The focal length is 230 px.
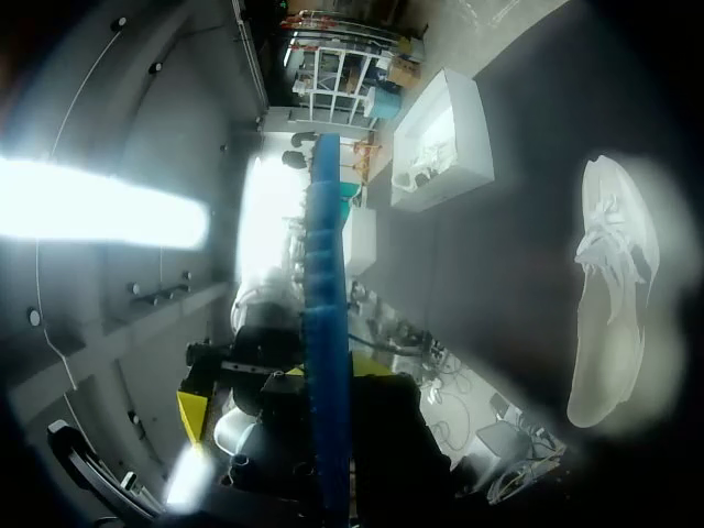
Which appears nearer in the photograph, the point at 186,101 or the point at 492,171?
the point at 492,171

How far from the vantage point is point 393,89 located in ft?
9.747

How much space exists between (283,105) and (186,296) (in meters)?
4.664

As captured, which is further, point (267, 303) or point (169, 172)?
point (169, 172)

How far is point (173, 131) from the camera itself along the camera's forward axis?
2.043 metres

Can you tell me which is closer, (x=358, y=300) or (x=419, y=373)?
(x=419, y=373)

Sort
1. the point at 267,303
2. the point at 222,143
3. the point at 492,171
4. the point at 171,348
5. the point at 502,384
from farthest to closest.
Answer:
the point at 222,143, the point at 171,348, the point at 492,171, the point at 502,384, the point at 267,303

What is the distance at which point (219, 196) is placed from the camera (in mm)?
3866

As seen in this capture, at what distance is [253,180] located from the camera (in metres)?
4.250

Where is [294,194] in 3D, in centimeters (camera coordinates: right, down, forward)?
(-100.1, -146.1, 444.2)

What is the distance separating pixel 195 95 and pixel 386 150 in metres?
3.361

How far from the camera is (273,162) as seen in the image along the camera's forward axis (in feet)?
14.501

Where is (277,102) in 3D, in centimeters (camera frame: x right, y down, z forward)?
(-157.2, -389.0, 434.7)

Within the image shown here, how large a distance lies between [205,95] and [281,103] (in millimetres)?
2491

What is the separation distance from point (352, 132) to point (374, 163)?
95.8 centimetres

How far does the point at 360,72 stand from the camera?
106.79 inches

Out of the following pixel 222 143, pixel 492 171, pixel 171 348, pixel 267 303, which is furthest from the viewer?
pixel 222 143

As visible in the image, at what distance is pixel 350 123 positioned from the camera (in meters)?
4.447

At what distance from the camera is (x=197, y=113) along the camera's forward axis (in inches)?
93.87

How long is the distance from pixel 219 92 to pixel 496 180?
4289 millimetres

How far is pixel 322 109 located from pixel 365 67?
2126 millimetres

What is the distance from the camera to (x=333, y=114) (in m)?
4.377

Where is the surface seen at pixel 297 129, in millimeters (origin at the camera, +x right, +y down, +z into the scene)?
(-1037, -3069, 4464)
